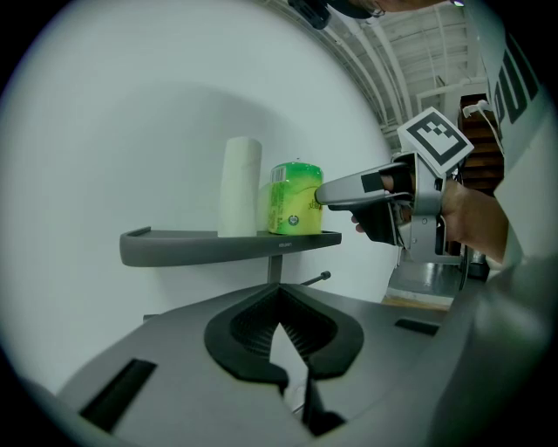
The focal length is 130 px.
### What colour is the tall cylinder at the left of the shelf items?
The tall cylinder is white.

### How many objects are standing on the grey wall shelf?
There are two objects on the shelf.

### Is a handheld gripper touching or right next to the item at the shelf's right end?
Yes, it is.

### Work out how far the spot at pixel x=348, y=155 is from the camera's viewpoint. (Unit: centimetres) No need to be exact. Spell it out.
Forty-three centimetres.

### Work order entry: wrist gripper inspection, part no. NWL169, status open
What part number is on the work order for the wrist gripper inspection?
Part no. NWL169

